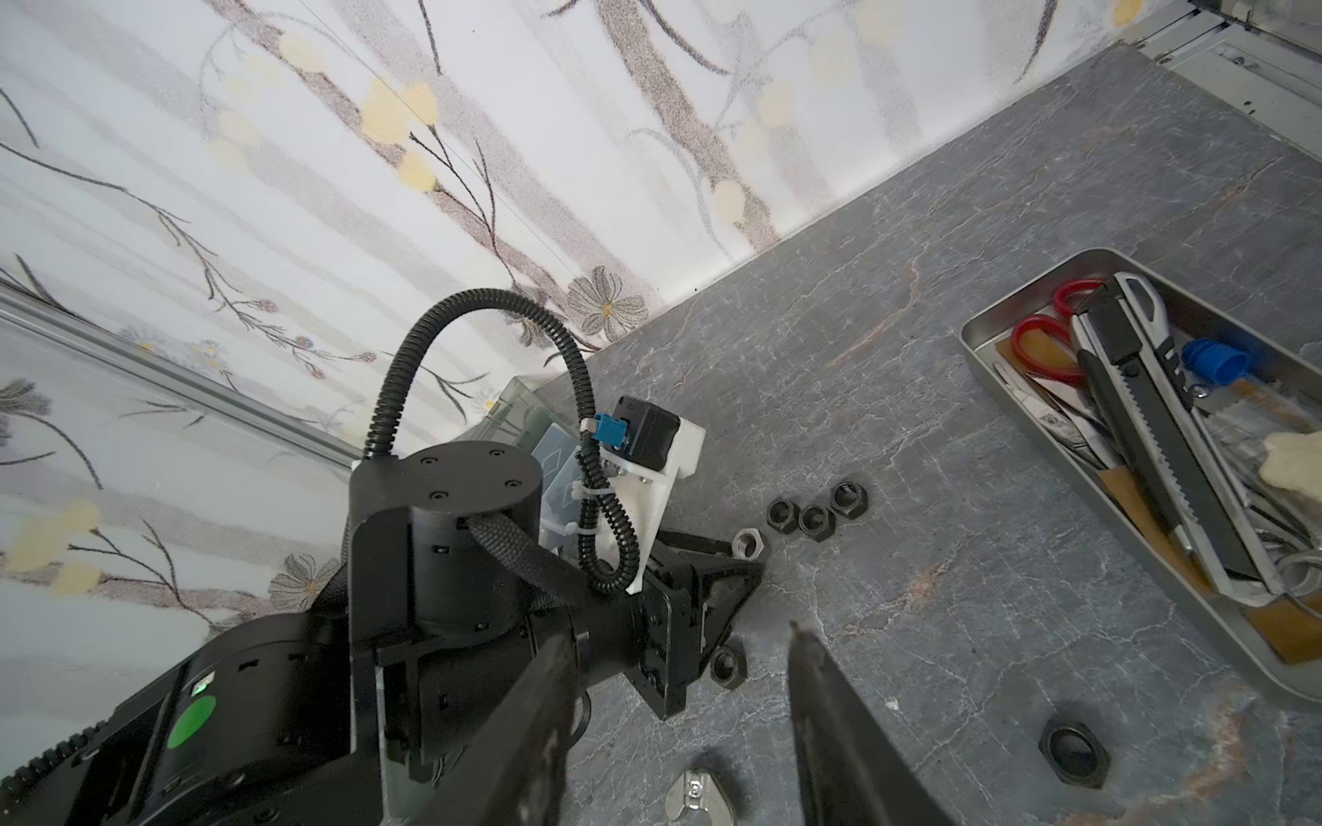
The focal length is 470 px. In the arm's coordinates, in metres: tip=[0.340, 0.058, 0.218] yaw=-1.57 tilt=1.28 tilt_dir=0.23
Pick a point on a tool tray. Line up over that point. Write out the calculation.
Tool tray: pixel (1027, 290)
Where the gripper would land: (948, 765)
Error right in the picture ≈ 0.130 m
Error up in the picture ≈ 0.203 m
Picture right, in the arm's axes = (cos(yaw), sin(yaw)) = (cos(-1.57), sin(-1.57)) = (0.001, -1.000)
Picture up, in the arm's axes = (-sin(yaw), cos(yaw)) = (1.000, 0.001)
Move = error right × picture right + error up × picture up = 0.130 × (0.001, -1.000) + 0.203 × (1.000, 0.001) = (0.203, -0.130) m
Goal = tip + move = (0.340, 0.058) + (0.203, -0.130) = (0.543, -0.072) m
Length of the move = √(0.203² + (-0.130)²) = 0.241 m
Lined up before the move (within 0.02 m)? 0.241 ≥ 0.02, so no
